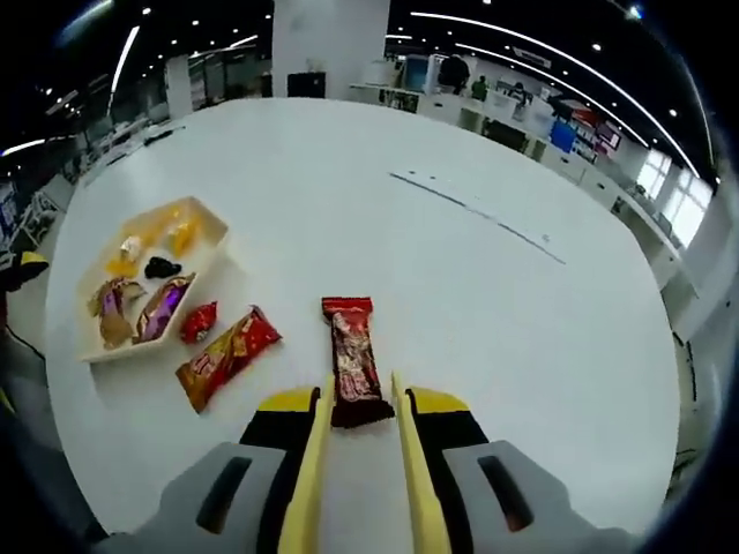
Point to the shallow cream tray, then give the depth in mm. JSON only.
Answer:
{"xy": [208, 263], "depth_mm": 165}

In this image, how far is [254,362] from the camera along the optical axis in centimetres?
15.1

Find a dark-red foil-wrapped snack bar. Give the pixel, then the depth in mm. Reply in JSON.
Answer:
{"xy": [353, 360], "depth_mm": 144}

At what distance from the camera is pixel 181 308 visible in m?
0.139

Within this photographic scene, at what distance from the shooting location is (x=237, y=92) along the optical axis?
3.634 metres

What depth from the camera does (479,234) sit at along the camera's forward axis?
0.270 meters

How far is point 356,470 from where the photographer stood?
0.370ft

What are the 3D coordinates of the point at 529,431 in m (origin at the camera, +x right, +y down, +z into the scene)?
(0.123, 0.111, 0.126)

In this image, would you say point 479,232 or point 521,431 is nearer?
point 521,431

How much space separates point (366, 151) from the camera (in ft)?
1.337

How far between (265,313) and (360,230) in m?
0.130

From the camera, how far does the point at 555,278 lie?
23.5 centimetres

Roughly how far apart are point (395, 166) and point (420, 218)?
151 millimetres

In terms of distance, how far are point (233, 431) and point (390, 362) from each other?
0.117 m

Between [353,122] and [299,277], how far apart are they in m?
0.563

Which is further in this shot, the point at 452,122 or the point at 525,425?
the point at 452,122

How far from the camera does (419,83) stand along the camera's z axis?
5.255 feet

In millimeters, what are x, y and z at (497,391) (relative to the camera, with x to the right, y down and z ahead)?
(98, 81, 149)
